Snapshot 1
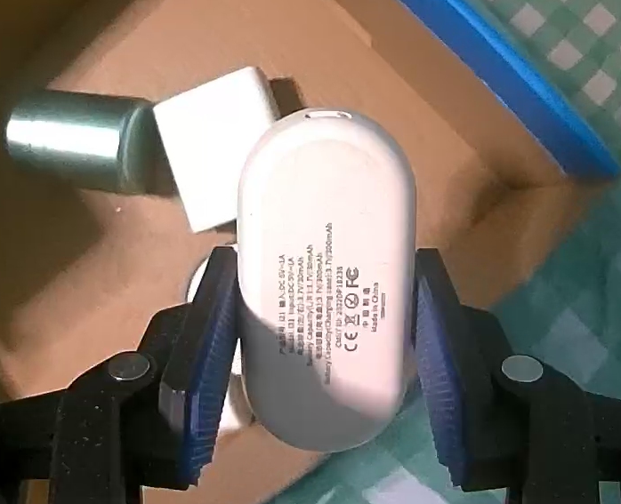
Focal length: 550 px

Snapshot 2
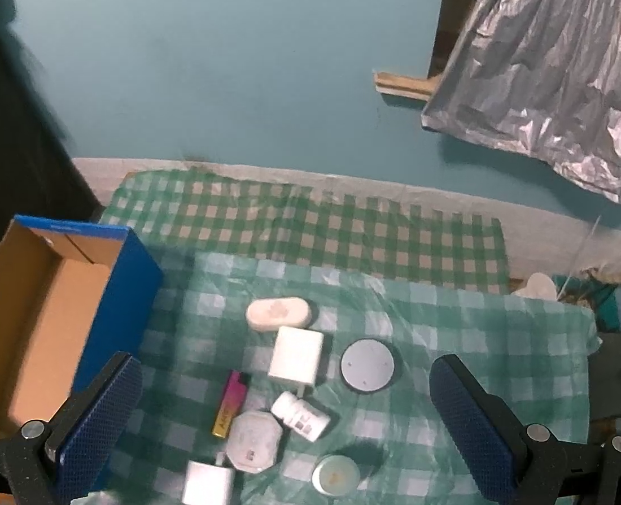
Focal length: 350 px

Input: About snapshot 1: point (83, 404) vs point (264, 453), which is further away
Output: point (264, 453)
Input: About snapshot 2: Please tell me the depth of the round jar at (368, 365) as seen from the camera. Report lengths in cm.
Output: 35.2
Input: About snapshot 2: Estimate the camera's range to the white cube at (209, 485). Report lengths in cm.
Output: 28.3
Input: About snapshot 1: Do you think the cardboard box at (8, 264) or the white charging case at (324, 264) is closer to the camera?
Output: white charging case
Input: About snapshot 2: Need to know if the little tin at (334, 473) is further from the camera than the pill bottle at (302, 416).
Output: no
